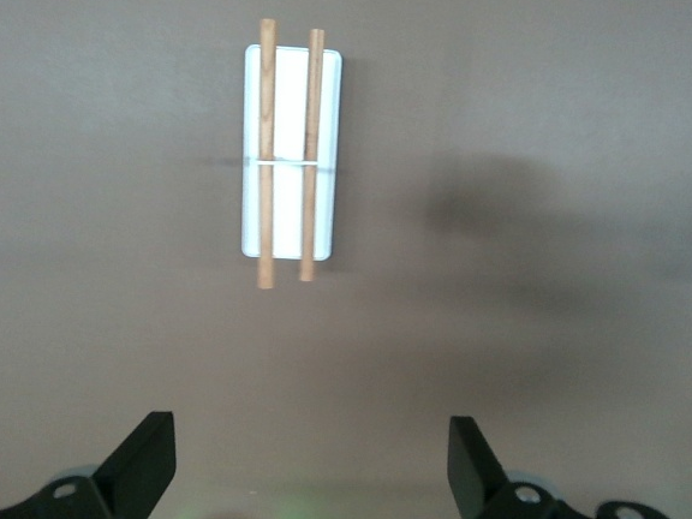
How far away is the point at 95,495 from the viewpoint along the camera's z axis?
0.106 m

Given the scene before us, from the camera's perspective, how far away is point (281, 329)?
602 mm

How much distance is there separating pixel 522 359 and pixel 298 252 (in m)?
0.337

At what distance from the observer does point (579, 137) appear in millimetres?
567

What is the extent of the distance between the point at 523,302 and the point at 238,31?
18.85 inches

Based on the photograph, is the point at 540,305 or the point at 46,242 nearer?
the point at 46,242

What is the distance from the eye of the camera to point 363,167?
559 millimetres

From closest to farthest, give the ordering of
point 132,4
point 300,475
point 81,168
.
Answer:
point 132,4
point 81,168
point 300,475

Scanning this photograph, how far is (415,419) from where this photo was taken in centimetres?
64.5

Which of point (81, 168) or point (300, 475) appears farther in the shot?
point (300, 475)

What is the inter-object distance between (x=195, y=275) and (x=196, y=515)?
0.361 m

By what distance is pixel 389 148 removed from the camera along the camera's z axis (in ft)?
1.823

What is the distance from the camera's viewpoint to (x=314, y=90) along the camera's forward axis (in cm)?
43.4

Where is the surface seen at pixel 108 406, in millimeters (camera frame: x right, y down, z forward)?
(-317, 196, 612)

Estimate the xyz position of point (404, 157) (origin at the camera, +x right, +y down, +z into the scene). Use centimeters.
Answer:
(7.0, -12.1, 56.0)

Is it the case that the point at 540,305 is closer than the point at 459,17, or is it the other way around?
the point at 459,17

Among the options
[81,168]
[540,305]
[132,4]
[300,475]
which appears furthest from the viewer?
[300,475]

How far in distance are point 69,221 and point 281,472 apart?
434 mm

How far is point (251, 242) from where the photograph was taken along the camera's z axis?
0.564 m

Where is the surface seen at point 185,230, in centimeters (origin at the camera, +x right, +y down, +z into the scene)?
(-19.5, -3.6, 56.4)

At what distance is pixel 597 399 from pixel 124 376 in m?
0.651

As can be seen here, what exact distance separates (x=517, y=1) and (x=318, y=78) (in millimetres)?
267

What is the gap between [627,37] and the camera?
54.3cm
